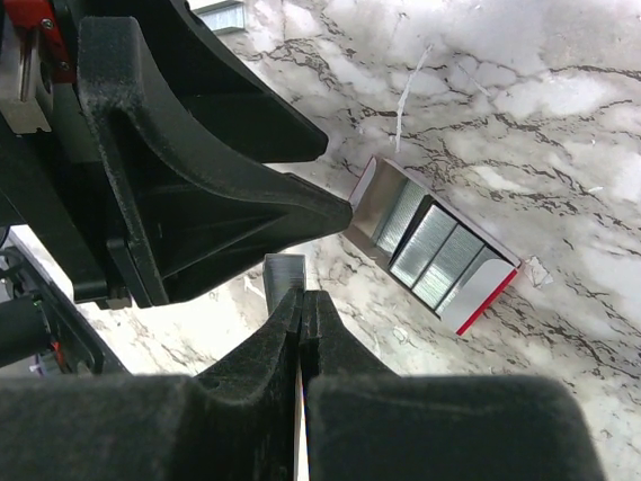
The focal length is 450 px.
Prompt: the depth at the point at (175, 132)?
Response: 9.7 cm

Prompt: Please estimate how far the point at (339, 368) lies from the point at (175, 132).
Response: 6.1 cm

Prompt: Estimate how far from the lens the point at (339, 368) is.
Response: 8.1 cm

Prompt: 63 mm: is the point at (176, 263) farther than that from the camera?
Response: yes

